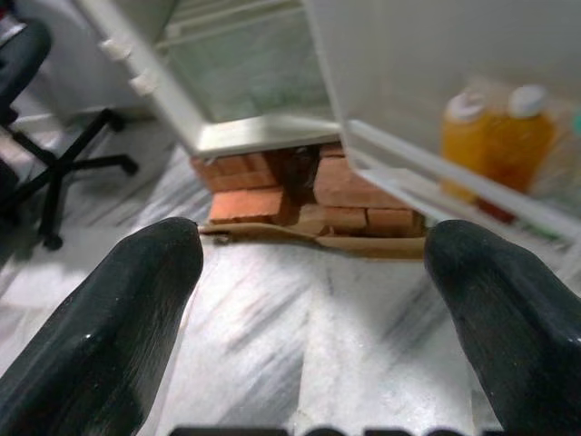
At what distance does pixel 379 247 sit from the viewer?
81.2cm

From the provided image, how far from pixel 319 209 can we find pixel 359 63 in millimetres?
507

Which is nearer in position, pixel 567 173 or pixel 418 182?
pixel 567 173

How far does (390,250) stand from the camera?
2.666 ft

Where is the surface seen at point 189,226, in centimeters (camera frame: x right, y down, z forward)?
(-2.7, 0.3, 9.6)

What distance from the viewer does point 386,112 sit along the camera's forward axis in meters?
0.52

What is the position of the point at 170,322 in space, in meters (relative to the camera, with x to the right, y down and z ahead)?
(-0.027, 0.024, 0.082)

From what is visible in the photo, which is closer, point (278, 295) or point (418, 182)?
point (418, 182)

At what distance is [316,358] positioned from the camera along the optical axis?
2.494 feet

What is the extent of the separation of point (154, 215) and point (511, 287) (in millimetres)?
1163

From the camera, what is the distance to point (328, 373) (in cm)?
73.7

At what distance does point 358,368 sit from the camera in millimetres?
724

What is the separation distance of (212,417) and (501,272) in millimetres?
825

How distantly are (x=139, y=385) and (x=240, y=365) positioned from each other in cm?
79.2

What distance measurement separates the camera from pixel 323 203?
2.587 ft

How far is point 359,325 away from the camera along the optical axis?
0.77 meters

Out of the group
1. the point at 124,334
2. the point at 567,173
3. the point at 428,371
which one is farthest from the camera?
the point at 428,371

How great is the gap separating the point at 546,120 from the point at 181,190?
3.260ft

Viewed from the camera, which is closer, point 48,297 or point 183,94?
point 183,94

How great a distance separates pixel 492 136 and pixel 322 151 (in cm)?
43.7

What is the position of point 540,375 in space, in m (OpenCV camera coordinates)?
(0.040, 0.026, 0.060)

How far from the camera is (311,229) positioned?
2.998 feet

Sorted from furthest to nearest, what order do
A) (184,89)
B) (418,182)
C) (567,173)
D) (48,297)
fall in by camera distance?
(48,297) → (184,89) → (418,182) → (567,173)
